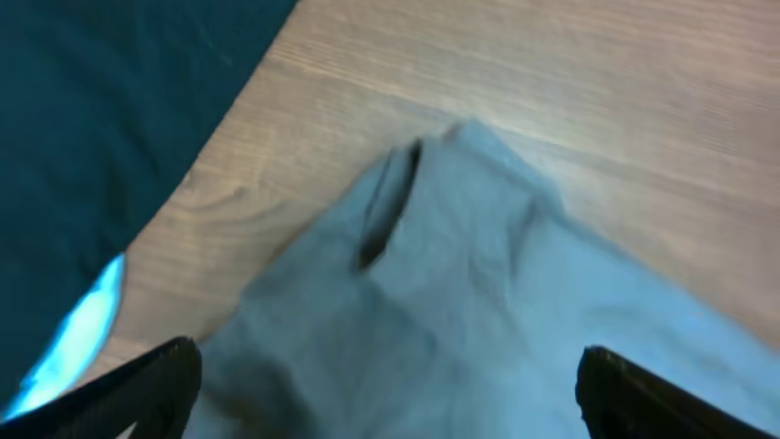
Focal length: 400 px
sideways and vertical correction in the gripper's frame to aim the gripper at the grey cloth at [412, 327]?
Aligning the claw with the grey cloth at [412, 327] in the gripper frame takes 1.5 cm to the right and 11.3 cm down.

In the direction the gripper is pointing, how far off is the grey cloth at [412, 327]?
Only counting the approach direction, the grey cloth is forward of the fingertip plane by 14.1 cm.

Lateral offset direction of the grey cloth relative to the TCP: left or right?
Measured against the claw, the grey cloth lies right.

